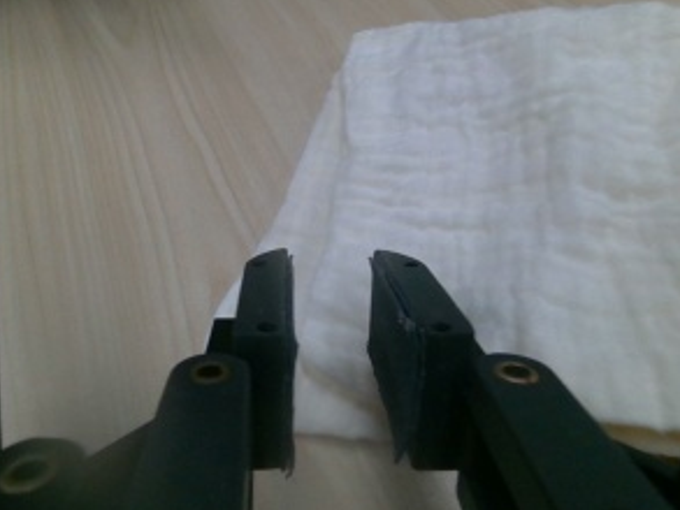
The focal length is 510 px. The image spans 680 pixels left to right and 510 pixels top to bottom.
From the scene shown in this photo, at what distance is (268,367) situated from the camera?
2.90 inches

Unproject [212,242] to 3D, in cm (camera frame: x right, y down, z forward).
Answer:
(-4.1, -0.4, 15.9)

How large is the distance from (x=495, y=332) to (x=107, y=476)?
102 millimetres

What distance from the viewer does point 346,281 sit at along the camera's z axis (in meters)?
0.146

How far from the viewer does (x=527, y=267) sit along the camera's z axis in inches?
5.57

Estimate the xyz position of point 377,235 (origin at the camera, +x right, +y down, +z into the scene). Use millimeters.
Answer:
(11, -6, 153)

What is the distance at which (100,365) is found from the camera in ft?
0.461

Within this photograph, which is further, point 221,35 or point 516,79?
point 221,35

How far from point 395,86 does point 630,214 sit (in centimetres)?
8.7

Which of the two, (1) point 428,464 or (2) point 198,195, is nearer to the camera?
(1) point 428,464

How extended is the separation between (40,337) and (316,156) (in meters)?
0.107

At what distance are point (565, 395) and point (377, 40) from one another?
0.558 ft

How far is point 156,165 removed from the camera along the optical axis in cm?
18.2

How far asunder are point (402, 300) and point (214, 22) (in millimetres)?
195

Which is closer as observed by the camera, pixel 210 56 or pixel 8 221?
pixel 8 221

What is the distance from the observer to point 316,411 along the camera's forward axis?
0.416 ft

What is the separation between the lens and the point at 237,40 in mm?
216

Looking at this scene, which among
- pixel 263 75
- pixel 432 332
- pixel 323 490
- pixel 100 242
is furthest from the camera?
pixel 263 75

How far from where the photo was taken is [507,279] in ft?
0.460

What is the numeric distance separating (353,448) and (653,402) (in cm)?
6.8

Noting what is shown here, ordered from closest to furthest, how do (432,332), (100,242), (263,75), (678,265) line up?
(432,332) < (678,265) < (100,242) < (263,75)

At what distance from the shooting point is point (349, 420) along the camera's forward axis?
0.125 m

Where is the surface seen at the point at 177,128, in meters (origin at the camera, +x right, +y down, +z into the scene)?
(-0.063, -0.049, 0.191)
